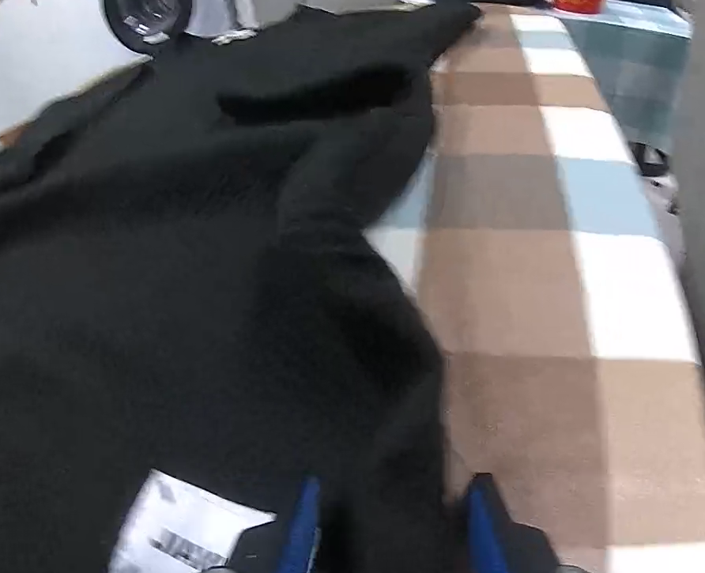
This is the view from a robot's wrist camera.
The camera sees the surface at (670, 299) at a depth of 6.6 in.
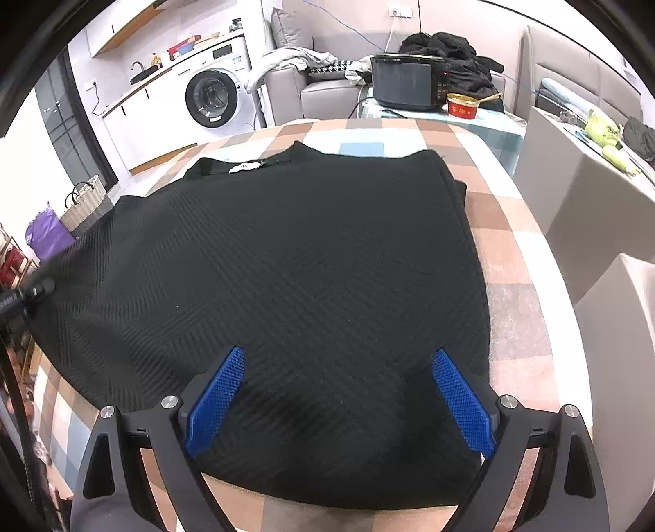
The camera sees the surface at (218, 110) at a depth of 61.0 in.
